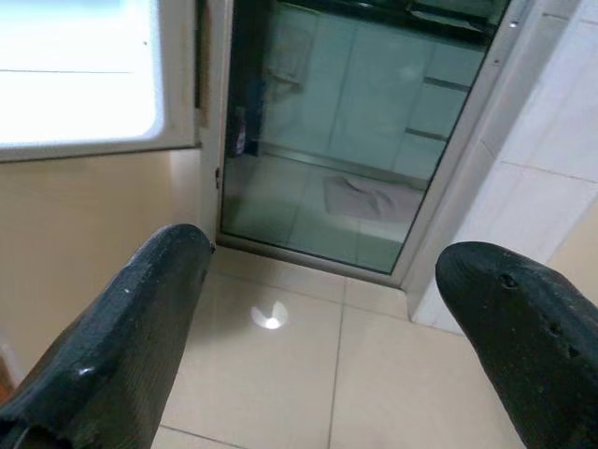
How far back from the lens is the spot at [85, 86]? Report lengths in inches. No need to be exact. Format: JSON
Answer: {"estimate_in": 14}
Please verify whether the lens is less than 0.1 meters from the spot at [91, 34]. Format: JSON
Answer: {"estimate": false}
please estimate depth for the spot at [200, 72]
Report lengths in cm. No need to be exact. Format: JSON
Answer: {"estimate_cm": 43}
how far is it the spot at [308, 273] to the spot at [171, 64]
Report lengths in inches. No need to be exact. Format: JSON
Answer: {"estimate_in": 36}
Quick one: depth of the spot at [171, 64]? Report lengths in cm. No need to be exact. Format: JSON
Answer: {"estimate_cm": 36}
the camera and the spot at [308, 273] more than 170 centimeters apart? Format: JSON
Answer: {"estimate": false}
